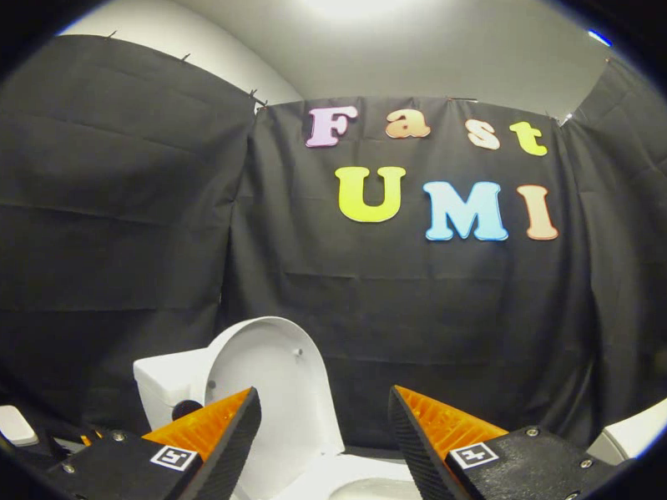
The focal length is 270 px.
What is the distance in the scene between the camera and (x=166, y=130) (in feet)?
3.052

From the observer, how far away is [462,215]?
106.3 cm

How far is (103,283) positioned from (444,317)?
134.8 centimetres

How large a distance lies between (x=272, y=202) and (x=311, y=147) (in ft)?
1.383

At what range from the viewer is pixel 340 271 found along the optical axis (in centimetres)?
116.2

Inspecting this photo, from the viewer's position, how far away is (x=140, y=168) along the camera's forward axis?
0.847 meters

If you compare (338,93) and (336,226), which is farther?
(338,93)

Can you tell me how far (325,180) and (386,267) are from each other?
1.863ft

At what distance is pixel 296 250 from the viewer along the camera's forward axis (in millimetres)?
1228

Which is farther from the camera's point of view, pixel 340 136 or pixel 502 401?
pixel 340 136

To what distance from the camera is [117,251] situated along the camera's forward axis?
77.6 cm

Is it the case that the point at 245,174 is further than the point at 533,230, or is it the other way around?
the point at 245,174

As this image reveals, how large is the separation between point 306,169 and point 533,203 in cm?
111.2

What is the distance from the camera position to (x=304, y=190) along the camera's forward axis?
4.201 ft

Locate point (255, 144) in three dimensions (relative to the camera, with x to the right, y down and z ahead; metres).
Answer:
(-0.436, -0.697, 1.382)

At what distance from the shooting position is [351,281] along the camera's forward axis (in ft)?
3.736

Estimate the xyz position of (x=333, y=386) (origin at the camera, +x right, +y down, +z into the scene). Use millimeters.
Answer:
(2, 701, 1061)
